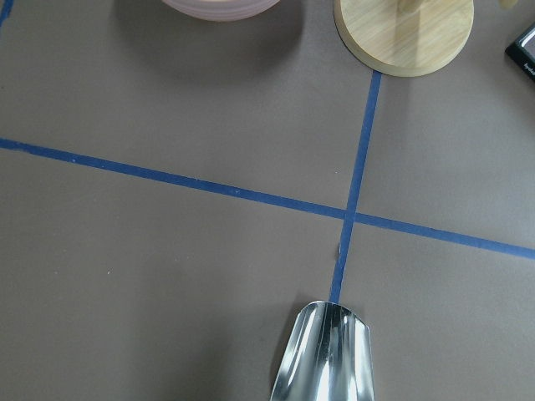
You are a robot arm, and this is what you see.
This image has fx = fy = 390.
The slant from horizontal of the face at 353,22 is 1°.
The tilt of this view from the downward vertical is 6°.
